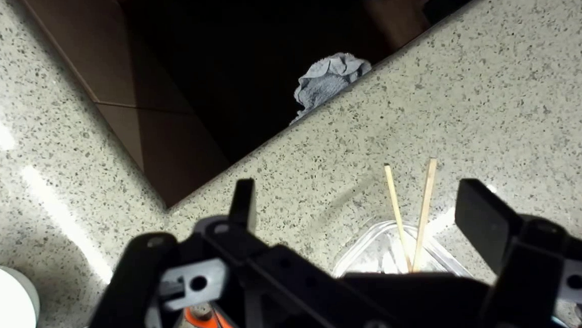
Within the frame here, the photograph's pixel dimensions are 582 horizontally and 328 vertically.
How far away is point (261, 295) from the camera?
0.096 metres

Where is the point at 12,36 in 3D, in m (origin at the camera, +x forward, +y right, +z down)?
(0.422, -0.319, -0.146)

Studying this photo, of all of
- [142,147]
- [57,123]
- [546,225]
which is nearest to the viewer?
[546,225]

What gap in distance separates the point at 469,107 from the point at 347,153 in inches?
6.16

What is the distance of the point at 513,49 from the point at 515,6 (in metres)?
0.050

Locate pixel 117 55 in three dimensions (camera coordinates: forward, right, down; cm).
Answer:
(78.2, -36.7, -23.0)

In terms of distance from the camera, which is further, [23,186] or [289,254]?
[23,186]

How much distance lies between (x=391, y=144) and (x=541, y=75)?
19.7 cm

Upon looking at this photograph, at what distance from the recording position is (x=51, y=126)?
43.3cm

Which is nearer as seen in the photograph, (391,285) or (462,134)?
(391,285)

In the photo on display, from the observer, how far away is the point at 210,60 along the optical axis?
3.997 ft

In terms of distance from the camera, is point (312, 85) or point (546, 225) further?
point (312, 85)

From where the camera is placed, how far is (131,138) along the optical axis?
57.2 cm

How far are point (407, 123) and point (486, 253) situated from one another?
1.072 feet

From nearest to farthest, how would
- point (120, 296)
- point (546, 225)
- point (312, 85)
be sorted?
1. point (120, 296)
2. point (546, 225)
3. point (312, 85)

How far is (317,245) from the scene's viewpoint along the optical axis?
45.7cm

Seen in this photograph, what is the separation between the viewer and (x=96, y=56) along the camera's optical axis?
65.4 centimetres

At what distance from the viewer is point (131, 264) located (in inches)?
3.86

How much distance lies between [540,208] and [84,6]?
89.1 centimetres

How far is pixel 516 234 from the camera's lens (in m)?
0.115

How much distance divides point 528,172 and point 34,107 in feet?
1.947

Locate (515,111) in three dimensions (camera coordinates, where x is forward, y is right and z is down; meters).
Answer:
(0.448, 0.270, -0.063)

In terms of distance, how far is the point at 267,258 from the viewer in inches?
3.69
